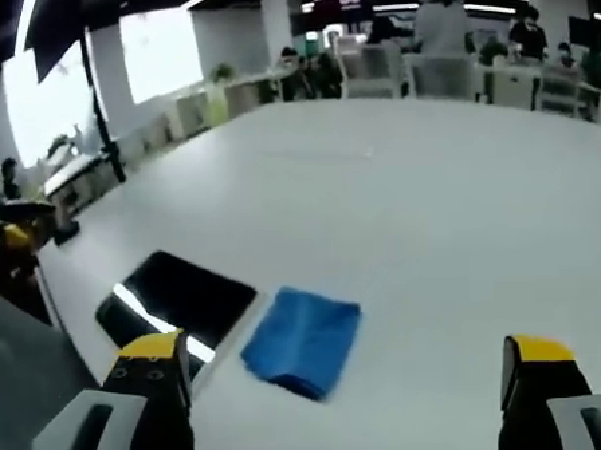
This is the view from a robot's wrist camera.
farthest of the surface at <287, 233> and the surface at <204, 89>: the surface at <204, 89>
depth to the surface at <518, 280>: 9.4 inches
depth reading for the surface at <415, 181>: 17.8 inches
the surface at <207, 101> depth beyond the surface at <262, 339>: 154.8 inches
